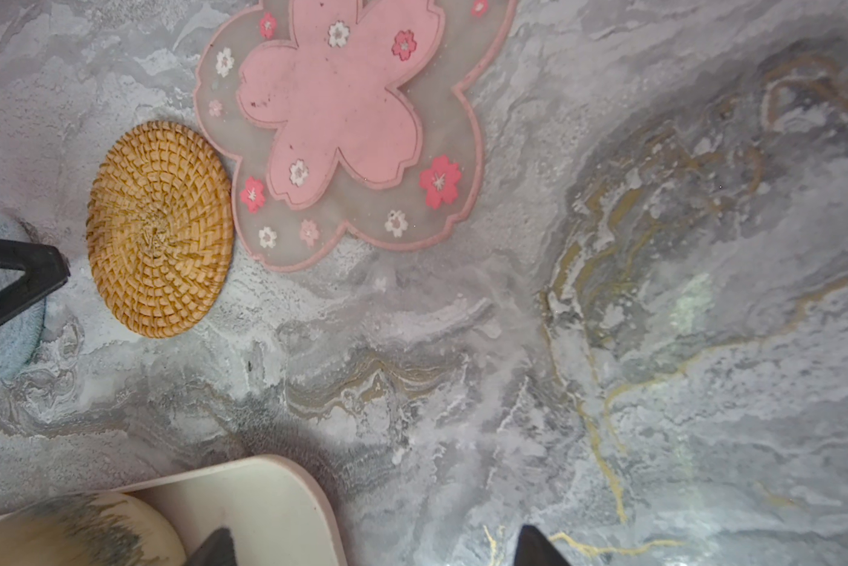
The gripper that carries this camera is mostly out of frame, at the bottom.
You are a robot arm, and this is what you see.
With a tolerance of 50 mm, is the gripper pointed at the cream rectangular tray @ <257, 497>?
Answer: No.
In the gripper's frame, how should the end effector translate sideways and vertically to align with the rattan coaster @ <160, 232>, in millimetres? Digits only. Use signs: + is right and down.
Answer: [-110, -28]
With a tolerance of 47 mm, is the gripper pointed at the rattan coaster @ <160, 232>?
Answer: No.
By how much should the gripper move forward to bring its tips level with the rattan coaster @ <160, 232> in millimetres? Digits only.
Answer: 153
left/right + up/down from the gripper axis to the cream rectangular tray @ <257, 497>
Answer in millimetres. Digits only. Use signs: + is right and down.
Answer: [-54, 75]
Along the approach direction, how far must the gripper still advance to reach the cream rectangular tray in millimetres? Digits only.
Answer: 80
